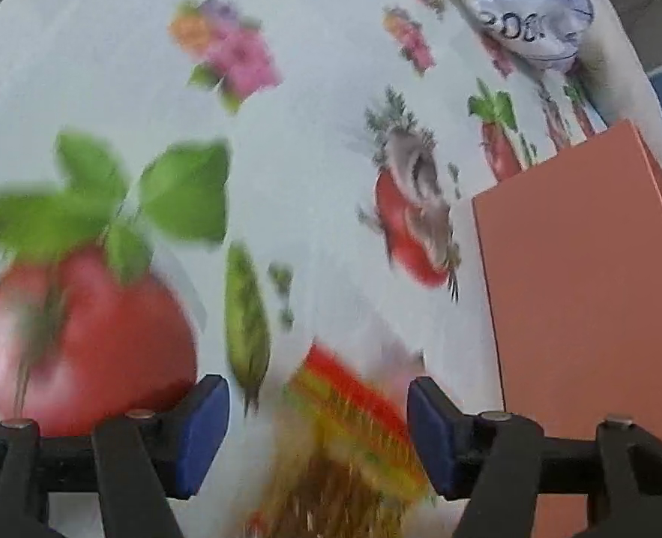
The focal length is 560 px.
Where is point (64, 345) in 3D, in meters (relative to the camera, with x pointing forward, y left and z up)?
(0.138, 0.072, -0.021)

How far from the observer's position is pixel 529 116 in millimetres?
515

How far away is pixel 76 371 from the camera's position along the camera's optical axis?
0.454ft

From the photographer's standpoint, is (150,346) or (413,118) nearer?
(150,346)

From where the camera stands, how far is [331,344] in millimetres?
214

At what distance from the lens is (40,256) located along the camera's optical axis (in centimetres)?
14.1

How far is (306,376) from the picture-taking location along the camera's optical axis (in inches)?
7.88

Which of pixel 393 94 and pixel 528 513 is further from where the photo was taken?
pixel 393 94

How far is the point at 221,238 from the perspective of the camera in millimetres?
192

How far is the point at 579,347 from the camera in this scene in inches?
10.86

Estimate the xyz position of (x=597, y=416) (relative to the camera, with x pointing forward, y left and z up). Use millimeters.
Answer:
(256, -136, -75)

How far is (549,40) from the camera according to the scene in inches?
20.03

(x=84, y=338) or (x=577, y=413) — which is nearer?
(x=84, y=338)

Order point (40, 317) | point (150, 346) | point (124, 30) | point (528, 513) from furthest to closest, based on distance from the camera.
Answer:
point (124, 30), point (150, 346), point (40, 317), point (528, 513)

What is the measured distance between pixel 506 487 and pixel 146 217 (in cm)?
13.7

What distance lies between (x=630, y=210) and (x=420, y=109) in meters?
0.14

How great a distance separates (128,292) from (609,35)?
31.28 inches

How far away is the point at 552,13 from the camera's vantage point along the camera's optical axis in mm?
485

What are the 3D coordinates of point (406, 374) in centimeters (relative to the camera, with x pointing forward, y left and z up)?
(24.3, -3.3, -4.7)

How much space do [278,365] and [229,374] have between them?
0.02 metres

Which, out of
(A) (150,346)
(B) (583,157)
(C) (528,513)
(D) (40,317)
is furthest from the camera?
(B) (583,157)

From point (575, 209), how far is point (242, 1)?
0.21 metres

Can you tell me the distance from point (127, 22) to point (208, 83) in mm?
42
